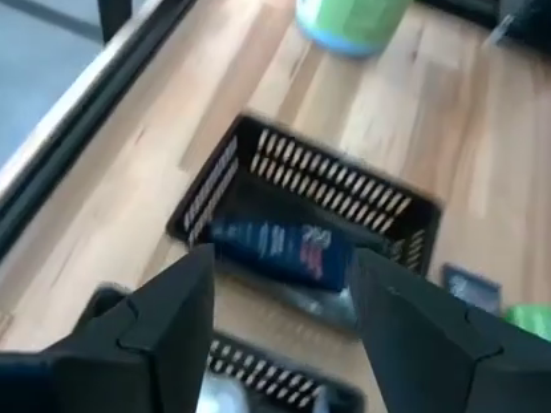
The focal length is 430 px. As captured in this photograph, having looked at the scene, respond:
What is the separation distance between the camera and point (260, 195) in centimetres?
33.5

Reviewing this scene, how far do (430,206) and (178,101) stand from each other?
0.724ft

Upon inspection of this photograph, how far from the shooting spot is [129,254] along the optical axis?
29.4cm

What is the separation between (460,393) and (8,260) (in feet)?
0.96

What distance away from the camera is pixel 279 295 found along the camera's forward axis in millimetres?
295

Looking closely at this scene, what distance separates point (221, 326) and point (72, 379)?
25.7 centimetres

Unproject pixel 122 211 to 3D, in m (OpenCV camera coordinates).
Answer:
(-0.112, 0.004, 0.308)

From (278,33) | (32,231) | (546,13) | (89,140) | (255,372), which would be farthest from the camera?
(546,13)

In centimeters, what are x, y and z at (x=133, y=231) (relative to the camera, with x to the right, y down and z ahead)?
(-10.2, 1.8, 30.3)

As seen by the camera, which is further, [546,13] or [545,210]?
[546,13]

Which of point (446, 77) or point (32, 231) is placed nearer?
point (32, 231)

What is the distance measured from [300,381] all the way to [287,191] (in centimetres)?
14.9

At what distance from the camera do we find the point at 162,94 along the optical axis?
1.204 ft

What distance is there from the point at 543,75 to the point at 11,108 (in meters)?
1.40

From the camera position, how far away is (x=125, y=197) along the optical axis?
314mm

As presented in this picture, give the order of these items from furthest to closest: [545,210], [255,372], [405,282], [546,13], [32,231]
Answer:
[546,13]
[545,210]
[32,231]
[255,372]
[405,282]

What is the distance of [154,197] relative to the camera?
0.32m

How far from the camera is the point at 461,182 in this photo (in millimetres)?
386

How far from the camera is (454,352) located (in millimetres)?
64

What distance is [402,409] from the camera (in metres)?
0.08

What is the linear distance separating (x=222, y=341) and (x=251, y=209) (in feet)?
0.39

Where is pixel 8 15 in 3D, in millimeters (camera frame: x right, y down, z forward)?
(-974, -698, 1478)

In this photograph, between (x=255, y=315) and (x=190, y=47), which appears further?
(x=190, y=47)
